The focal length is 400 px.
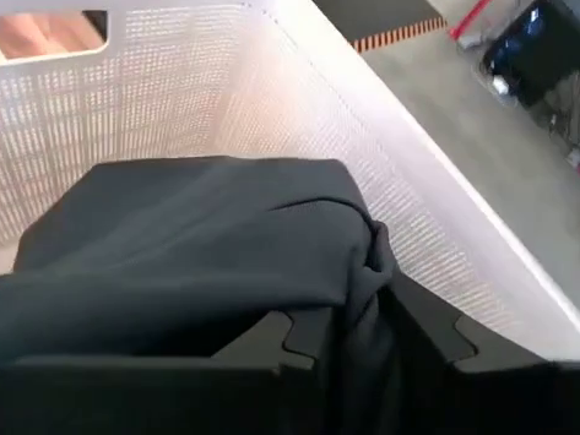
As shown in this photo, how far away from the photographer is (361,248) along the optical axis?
93 millimetres

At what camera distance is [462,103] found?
2352 millimetres

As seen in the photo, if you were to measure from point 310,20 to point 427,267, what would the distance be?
0.568 ft

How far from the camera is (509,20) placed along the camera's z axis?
8.107ft

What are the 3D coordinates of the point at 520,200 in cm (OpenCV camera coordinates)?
(128.1, -9.5, 211.3)

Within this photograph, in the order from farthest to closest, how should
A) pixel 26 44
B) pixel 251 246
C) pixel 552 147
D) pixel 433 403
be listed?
1. pixel 552 147
2. pixel 26 44
3. pixel 251 246
4. pixel 433 403

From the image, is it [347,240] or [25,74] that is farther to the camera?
[25,74]

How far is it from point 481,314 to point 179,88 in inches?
9.89

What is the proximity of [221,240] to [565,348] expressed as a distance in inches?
8.50

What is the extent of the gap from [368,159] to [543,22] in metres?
2.803

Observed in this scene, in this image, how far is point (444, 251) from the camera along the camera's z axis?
0.239 metres

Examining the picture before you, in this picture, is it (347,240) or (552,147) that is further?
(552,147)

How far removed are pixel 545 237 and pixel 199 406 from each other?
2.441m

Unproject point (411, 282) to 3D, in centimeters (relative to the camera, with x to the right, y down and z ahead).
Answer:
(2.7, 1.4, 8.6)

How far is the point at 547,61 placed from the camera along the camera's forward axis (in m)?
2.395

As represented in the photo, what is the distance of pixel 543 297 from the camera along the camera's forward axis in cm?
20.8

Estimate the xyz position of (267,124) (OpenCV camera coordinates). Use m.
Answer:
(-0.016, -0.071, 0.304)

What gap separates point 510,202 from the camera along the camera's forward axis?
2.068 meters

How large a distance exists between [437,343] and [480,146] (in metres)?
2.435

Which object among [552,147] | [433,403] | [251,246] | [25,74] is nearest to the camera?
[433,403]

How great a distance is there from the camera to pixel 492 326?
232 mm

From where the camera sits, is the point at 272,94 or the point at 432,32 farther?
the point at 432,32

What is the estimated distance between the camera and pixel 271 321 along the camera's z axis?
0.068m
